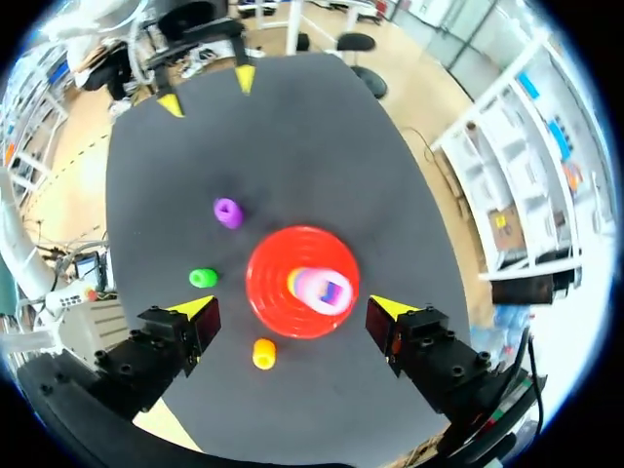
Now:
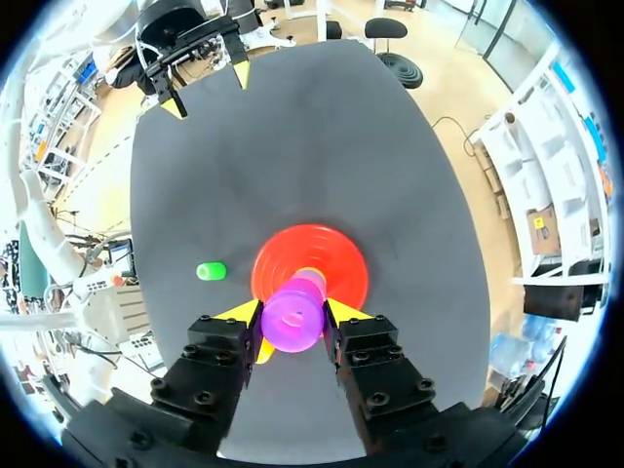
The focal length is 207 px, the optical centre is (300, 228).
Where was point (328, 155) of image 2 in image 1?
[314, 163]
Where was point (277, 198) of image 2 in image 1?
[267, 203]
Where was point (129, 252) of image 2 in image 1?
[96, 265]
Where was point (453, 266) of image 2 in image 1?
[430, 261]
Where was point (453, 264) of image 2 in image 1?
[430, 259]
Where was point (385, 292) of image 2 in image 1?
[372, 288]
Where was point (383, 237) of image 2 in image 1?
[367, 237]
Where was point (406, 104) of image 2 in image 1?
[383, 118]
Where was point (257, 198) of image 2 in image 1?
[247, 203]
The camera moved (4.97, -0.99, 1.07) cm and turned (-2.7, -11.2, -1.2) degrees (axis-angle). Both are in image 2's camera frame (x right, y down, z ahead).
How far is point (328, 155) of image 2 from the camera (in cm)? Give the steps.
Match in image 1: (314, 163)
Lens distortion: small
Without the rotation = (314, 163) rotated by (2.7, 11.2, 1.2) degrees = (358, 150)
Disparity in x = 358 − 328 = 30 px
Pixels from centre = 358 − 300 = 58 px
Depth = (focal length × move right − pixels from centre × move ahead) ÷ disparity = (207 × 4.97 − 58 × 1.07) ÷ 30 = (1028.79 − 62.06) ÷ 30 = 966.73 ÷ 30 = 32.2 cm
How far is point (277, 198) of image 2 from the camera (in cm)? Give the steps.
Match in image 1: (267, 203)
Lens distortion: small
Without the rotation = (267, 203) rotated by (2.7, 11.2, 1.2) degrees = (308, 193)
Disparity in x = 308 − 277 = 31 px
Pixels from centre = 308 − 300 = 8 px
Depth = (focal length × move right − pixels from centre × move ahead) ÷ disparity = (207 × 4.97 − 8 × 1.07) ÷ 31 = (1028.79 − 8.56) ÷ 31 = 1020.23 ÷ 31 = 32.9 cm
